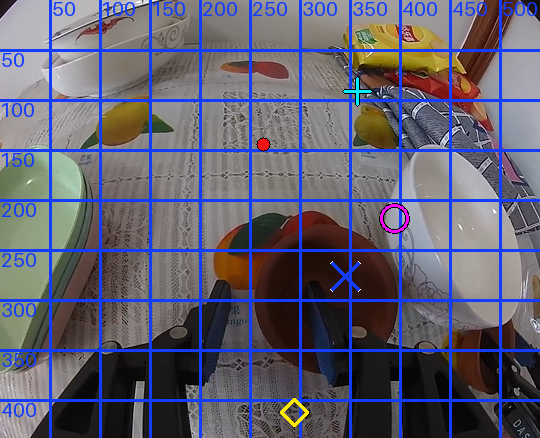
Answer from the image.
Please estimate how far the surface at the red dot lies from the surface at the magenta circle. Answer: 11.3cm
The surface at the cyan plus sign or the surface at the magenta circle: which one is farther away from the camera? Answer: the surface at the cyan plus sign
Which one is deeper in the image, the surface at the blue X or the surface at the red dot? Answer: the surface at the red dot
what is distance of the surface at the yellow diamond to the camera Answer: 9.5cm
